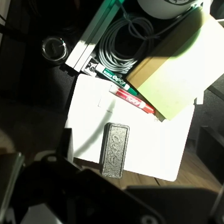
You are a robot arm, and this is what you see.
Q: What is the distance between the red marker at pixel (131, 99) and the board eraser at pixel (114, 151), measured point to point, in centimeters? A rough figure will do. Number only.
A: 13
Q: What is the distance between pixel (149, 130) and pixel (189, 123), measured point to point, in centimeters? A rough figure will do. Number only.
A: 10
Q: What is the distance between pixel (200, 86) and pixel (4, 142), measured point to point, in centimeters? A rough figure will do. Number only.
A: 73
